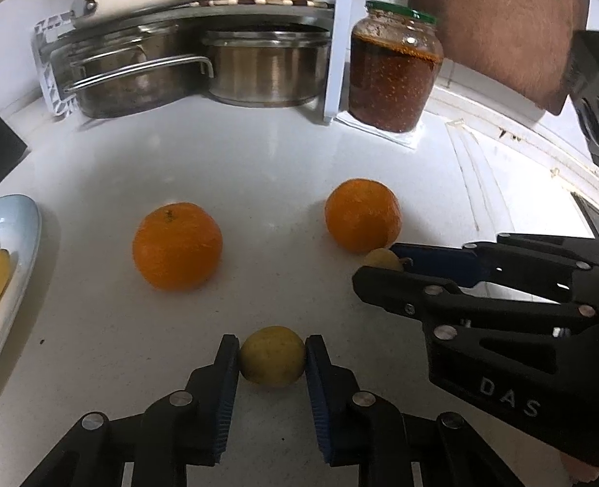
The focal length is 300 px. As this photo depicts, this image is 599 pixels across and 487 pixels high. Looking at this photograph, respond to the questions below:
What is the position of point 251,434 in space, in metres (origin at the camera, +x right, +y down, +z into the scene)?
(-0.019, 0.079, 0.104)

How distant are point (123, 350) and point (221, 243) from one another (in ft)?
0.25

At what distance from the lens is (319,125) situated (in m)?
0.30

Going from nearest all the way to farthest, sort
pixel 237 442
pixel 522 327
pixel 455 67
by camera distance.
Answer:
1. pixel 522 327
2. pixel 237 442
3. pixel 455 67

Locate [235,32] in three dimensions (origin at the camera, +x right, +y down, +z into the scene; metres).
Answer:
(-0.060, -0.221, 0.247)

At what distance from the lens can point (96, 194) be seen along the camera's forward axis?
19.8cm

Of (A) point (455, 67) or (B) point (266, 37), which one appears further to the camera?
(A) point (455, 67)

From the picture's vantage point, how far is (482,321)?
80 mm

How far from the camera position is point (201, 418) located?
66 millimetres

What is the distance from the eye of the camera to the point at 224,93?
314 mm

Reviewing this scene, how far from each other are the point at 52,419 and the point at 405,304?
0.17m

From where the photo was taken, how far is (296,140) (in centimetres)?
27.2

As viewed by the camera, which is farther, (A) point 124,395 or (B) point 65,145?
(B) point 65,145

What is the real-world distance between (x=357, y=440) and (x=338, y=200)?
126 millimetres

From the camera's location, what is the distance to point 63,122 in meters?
0.31

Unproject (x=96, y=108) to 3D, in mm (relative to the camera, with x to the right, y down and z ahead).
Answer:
(-253, -182, 289)

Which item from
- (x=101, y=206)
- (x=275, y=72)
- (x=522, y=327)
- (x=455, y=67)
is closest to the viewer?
(x=522, y=327)

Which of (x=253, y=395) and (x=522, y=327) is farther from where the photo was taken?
(x=253, y=395)

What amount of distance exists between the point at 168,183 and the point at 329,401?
0.20 meters

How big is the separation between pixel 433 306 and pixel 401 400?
5.7 centimetres

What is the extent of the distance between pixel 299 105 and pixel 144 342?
1.021 feet

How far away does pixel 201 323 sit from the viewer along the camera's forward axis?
5.39 inches

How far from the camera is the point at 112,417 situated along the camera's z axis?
9.7 centimetres
